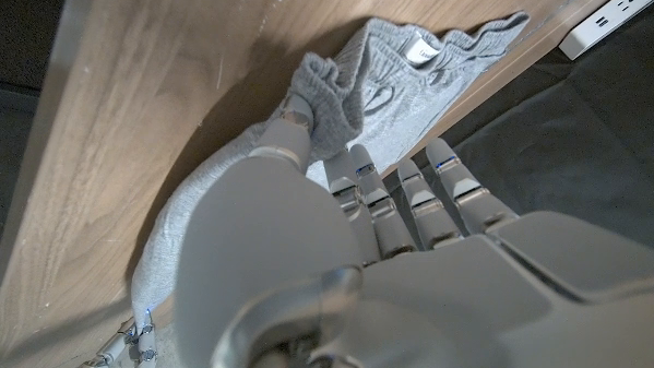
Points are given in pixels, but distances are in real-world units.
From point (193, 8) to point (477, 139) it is 711 millimetres.
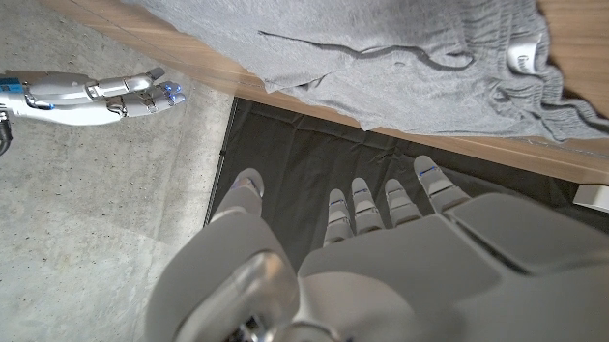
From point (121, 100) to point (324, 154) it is 613 millimetres.
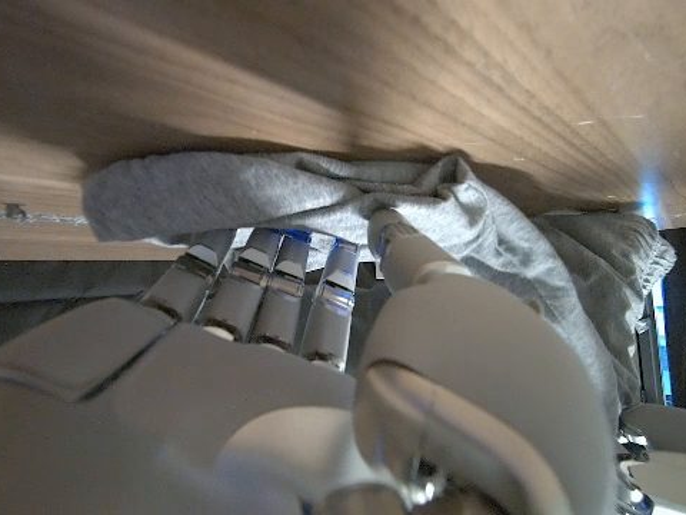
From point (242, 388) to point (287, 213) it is 68 millimetres.
